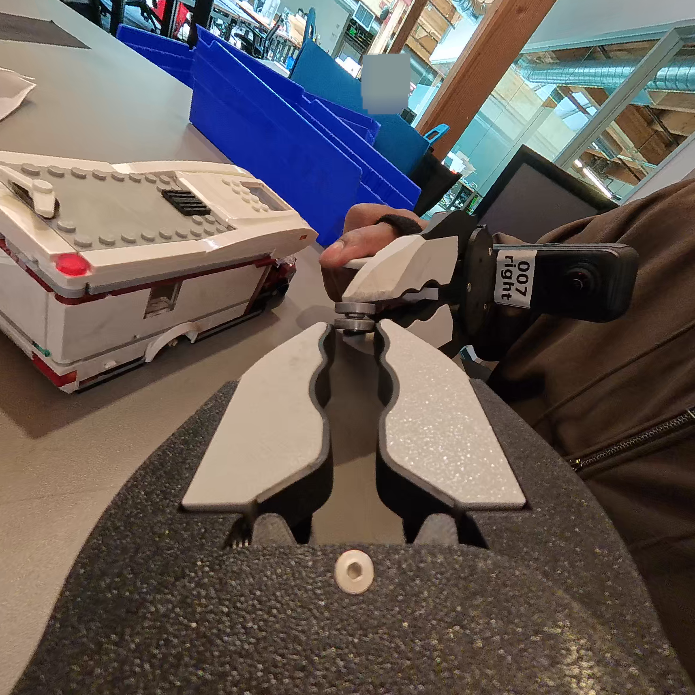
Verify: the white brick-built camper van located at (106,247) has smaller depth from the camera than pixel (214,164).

yes

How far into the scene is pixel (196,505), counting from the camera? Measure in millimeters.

63

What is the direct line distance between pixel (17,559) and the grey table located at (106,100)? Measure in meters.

0.455

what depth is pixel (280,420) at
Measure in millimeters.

81

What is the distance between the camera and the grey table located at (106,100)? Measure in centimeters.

36.9

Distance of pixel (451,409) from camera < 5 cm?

no

